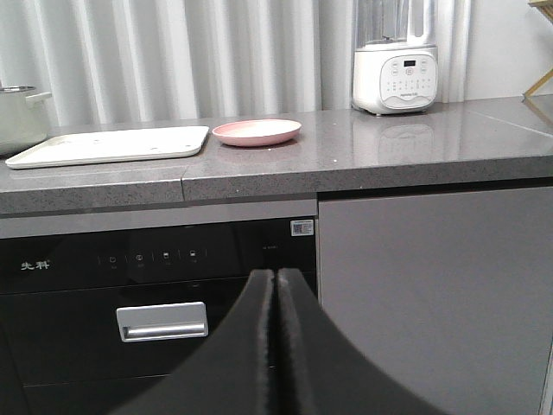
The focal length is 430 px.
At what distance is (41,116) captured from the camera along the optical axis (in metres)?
0.983

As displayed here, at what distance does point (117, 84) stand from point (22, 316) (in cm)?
74.9

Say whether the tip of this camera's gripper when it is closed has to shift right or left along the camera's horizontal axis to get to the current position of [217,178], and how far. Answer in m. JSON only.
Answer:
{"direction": "left", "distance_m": 0.097}

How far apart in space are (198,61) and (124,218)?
2.258ft

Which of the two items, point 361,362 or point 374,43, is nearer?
point 361,362

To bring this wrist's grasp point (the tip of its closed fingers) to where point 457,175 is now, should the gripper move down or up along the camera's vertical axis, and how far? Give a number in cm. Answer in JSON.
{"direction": "up", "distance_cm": 6.2}

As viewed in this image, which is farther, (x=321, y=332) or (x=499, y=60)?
(x=499, y=60)

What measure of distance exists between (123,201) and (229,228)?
0.182 metres

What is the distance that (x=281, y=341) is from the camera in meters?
0.098

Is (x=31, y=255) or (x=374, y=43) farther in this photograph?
(x=374, y=43)

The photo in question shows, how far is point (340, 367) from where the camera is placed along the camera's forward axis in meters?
0.072

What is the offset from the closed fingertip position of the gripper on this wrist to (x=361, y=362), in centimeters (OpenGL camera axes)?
(1.5, 0.1, 4.5)

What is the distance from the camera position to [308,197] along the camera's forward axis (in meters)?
0.733

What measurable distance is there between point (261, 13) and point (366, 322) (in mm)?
873

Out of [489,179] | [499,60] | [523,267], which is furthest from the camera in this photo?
[499,60]

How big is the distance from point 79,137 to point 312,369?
43.45 inches

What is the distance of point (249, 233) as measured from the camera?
0.757 meters

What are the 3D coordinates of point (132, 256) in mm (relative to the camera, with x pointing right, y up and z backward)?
(-253, -108, -763)

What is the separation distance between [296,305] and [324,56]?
1.290 meters

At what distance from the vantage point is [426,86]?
108.7 centimetres

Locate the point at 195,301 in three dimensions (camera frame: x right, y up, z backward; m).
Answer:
(-0.149, -0.197, -0.800)

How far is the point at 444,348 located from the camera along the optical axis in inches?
33.37

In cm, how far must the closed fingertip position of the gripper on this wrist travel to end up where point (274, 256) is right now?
65.8

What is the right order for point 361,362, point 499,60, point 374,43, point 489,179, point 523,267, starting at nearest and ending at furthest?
1. point 361,362
2. point 489,179
3. point 523,267
4. point 374,43
5. point 499,60

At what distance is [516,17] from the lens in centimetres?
122.3

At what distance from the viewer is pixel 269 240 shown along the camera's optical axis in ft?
2.502

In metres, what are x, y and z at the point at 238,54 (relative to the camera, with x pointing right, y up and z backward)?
(-0.110, 0.412, -1.266)
